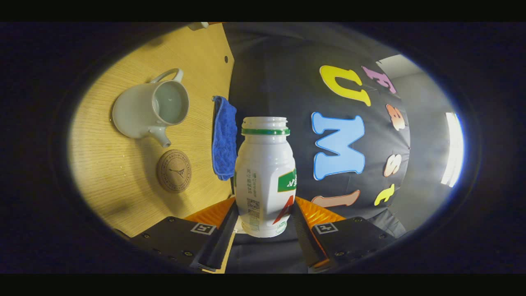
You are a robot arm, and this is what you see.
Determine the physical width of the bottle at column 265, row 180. 5.1 centimetres.
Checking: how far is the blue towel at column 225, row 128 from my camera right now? 34.7 centimetres.
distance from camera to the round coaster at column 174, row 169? 16.0 centimetres.
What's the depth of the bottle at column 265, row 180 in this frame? 9.3 centimetres.
